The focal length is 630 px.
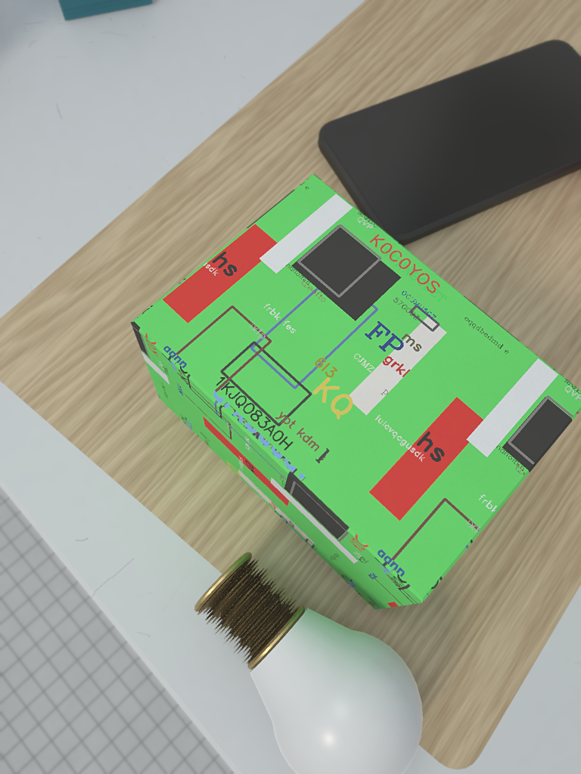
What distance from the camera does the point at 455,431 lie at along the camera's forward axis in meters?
0.18

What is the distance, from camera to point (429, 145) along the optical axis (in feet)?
0.95

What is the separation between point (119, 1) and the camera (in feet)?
1.03

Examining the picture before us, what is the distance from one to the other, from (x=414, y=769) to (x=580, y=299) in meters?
0.20

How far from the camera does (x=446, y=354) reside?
0.19 meters

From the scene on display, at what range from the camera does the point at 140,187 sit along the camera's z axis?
28.2 centimetres

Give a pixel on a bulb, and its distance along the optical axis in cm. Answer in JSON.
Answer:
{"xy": [319, 679], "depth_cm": 17.7}

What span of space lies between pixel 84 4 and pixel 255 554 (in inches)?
10.95

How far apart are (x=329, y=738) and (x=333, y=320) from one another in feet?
0.38

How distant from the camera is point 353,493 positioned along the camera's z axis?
0.17 metres

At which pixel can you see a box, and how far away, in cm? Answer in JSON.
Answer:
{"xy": [354, 391], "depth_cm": 18.1}

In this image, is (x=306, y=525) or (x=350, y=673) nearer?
(x=350, y=673)

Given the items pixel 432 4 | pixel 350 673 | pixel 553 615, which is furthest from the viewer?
pixel 432 4

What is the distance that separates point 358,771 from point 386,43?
1.061 ft

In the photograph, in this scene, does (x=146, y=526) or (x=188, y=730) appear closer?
(x=146, y=526)

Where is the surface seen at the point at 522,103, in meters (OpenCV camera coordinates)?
(0.113, -0.138, 0.304)

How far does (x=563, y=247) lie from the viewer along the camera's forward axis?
0.28 metres

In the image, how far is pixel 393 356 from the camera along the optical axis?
186 mm

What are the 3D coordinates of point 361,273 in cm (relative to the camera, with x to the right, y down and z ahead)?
(2.2, -3.5, 19.5)
